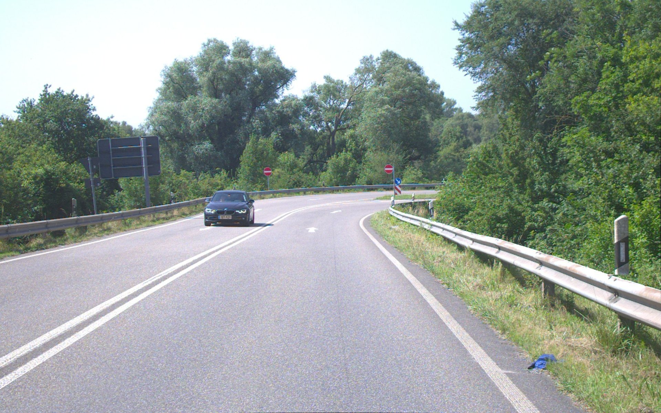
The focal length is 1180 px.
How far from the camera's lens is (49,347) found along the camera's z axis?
36.5 feet

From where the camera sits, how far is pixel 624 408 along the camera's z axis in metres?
7.70

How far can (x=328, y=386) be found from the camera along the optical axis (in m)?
9.06

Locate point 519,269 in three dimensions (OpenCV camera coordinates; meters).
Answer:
(3.03, 1.06, 18.68)

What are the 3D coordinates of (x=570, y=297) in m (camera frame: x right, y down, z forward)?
(3.02, 1.18, 14.69)

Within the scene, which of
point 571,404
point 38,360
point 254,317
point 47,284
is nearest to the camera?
point 571,404

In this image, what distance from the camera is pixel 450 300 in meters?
15.9

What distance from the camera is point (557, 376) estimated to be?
31.3 ft

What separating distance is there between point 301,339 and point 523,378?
289 cm

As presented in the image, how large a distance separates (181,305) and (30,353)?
4.22 meters

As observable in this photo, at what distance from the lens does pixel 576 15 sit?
67966mm

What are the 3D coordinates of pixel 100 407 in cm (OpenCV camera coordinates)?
(-159, 142, 821)

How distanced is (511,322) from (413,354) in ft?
6.56

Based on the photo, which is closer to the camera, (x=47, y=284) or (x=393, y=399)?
(x=393, y=399)

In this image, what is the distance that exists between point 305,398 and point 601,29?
5358 centimetres

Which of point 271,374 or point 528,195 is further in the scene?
point 528,195

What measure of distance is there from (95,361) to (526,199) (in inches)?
1328

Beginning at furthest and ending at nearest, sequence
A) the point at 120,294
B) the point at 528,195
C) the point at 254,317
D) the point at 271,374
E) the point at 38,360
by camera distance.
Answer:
the point at 528,195 > the point at 120,294 > the point at 254,317 > the point at 38,360 > the point at 271,374

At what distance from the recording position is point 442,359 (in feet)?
34.5

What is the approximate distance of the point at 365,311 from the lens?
1446 centimetres

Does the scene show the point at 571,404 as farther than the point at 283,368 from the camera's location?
No

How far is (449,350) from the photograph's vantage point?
36.4 ft

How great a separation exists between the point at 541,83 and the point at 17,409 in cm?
6373
